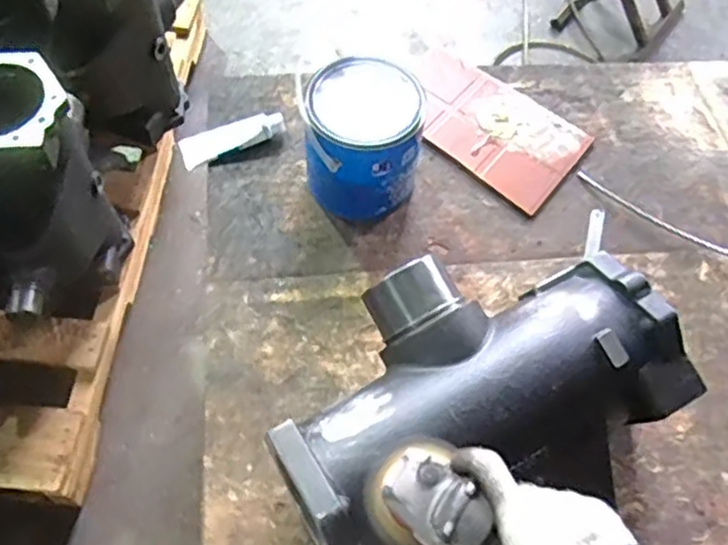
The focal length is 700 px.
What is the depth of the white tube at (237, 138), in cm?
103.4
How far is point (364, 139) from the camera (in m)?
0.880
